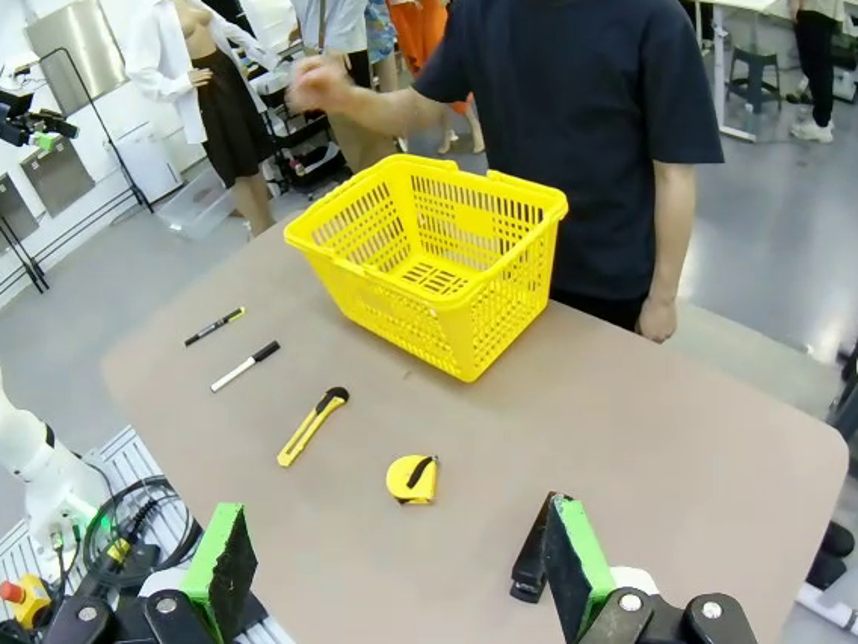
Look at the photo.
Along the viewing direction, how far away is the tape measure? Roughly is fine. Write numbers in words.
Six hundred forty-one millimetres
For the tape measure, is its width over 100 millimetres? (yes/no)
No
